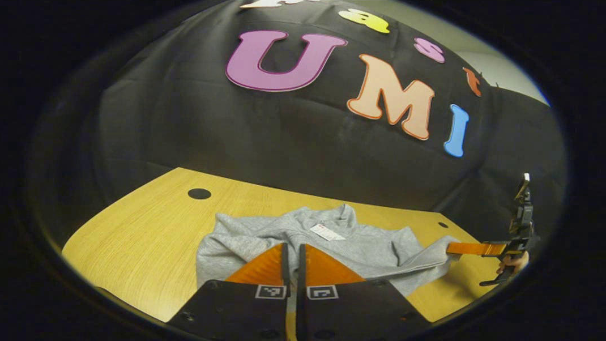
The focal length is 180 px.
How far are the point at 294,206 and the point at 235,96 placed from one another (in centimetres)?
37.8

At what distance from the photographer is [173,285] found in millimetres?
126

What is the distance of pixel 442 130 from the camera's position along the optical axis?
49.7 cm

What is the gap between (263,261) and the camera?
0.10 meters

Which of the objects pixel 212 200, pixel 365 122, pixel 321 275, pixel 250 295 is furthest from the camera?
pixel 365 122

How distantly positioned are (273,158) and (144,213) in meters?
0.38

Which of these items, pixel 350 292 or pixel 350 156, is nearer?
pixel 350 292

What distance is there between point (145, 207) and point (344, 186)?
1.768 feet

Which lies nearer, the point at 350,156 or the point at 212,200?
the point at 212,200

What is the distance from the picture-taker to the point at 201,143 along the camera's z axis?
1.545ft

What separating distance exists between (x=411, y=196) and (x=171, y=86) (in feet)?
2.96

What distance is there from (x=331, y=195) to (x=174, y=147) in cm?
53.3

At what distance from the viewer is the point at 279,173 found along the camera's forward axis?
1.784 feet

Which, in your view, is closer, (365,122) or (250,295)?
(250,295)

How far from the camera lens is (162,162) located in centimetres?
45.3

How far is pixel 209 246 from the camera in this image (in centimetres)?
19.5

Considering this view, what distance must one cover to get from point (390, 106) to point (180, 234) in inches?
24.65

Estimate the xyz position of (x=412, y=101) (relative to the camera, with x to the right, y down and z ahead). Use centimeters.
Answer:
(36.1, -26.3, 47.6)

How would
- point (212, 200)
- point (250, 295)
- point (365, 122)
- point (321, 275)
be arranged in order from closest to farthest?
point (250, 295), point (321, 275), point (212, 200), point (365, 122)

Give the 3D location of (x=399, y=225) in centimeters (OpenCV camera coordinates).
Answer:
(29.3, 18.3, 46.7)

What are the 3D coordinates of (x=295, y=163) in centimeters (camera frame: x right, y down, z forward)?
(-2.1, -2.2, 53.8)

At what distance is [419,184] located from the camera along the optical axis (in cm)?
55.8

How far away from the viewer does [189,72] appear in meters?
0.37
